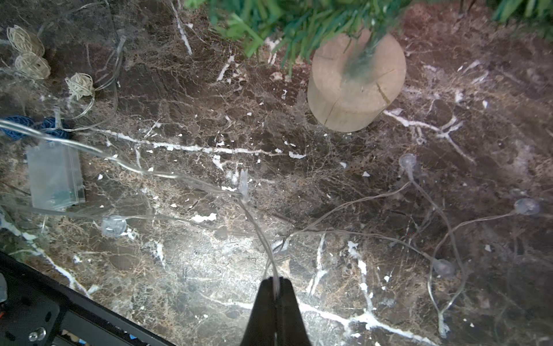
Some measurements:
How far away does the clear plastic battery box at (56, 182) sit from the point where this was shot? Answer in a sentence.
It's about 23.7 cm away.
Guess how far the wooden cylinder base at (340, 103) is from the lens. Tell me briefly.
Maybe 20.0 cm.
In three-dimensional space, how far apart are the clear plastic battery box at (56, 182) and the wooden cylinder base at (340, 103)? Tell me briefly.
34.7 cm
